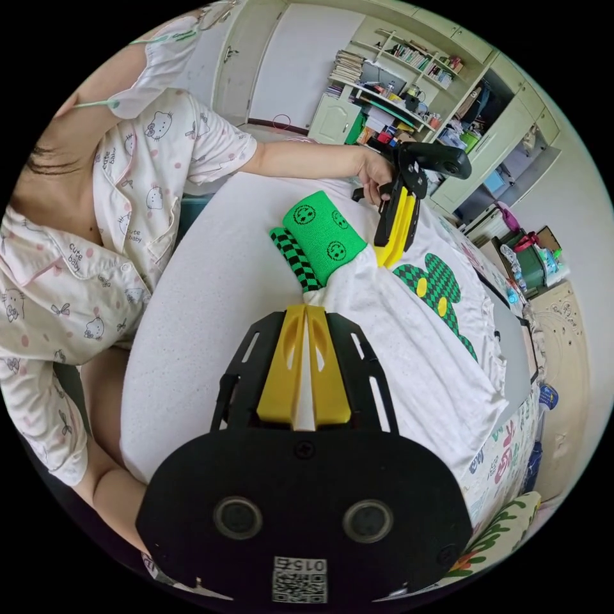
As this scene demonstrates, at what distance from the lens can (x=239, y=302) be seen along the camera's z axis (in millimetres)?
188

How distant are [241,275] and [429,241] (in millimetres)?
497

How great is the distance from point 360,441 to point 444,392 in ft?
0.960

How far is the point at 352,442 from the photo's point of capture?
0.150 ft

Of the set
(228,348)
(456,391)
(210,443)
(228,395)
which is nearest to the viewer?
(210,443)

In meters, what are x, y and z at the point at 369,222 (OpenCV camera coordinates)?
(0.126, -0.179, 0.324)

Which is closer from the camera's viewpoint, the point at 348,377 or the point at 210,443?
the point at 210,443

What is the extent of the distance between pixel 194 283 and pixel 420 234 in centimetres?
52.8

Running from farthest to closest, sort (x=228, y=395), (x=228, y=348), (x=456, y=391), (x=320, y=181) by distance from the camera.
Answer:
1. (x=320, y=181)
2. (x=456, y=391)
3. (x=228, y=348)
4. (x=228, y=395)

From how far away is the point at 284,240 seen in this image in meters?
0.215

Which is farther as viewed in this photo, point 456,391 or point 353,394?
point 456,391

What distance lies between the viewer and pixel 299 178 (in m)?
0.328

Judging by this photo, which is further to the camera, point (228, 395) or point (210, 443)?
point (228, 395)

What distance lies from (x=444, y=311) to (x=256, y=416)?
0.384 m

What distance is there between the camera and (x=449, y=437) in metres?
0.199

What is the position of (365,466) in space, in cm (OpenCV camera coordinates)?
(1.7, 4.5, 3.9)

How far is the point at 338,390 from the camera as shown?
2.70 inches

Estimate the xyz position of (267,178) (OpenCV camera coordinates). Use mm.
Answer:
(-81, -270, 303)

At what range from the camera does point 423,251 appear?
0.370 meters

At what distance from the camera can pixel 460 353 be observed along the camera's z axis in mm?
279

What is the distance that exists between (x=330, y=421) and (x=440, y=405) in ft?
0.914

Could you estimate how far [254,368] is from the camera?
0.252 ft

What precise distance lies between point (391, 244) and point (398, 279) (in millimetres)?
63
